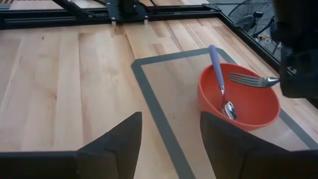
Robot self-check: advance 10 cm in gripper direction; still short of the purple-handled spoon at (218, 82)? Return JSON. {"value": true}
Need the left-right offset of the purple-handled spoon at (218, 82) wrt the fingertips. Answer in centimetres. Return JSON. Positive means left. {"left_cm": -11.4}
